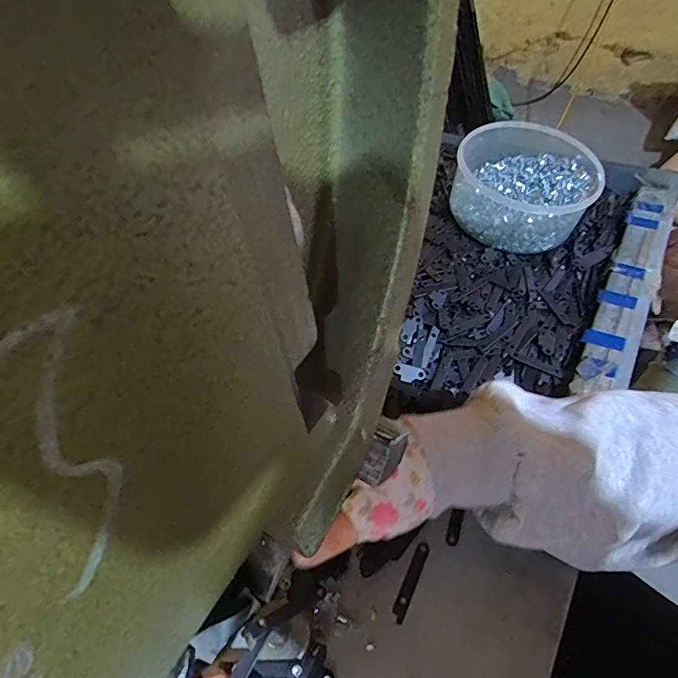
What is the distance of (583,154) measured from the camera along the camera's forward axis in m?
0.523

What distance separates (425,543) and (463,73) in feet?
5.748

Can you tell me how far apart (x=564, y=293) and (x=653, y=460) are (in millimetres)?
229

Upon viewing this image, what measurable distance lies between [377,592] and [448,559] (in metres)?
0.055

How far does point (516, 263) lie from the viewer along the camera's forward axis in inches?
19.44

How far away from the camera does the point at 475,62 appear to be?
63.92 inches

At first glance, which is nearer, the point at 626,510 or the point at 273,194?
the point at 273,194

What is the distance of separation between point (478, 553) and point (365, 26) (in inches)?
12.85

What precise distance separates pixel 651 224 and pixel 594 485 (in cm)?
37.2

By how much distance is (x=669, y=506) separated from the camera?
0.285 metres

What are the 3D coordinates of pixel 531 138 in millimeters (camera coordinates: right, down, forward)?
(227, -237, 553)

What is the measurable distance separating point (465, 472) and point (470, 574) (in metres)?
0.105

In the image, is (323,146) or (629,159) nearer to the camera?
(323,146)

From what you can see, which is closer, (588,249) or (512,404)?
(512,404)

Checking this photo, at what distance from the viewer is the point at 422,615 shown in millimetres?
310

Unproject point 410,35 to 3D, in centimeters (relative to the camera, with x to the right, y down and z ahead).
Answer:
(1.7, -7.4, 11.3)

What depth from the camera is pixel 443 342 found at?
431mm

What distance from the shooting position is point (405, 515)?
0.265 meters

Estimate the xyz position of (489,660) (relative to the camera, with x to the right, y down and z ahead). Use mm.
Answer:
(94, 201, 292)

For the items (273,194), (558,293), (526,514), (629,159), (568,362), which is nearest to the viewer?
(273,194)

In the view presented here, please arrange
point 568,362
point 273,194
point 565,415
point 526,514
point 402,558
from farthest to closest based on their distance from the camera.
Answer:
point 568,362 > point 402,558 > point 565,415 > point 526,514 > point 273,194

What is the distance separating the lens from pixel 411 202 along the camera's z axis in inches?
5.35

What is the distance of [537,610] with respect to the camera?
306 millimetres
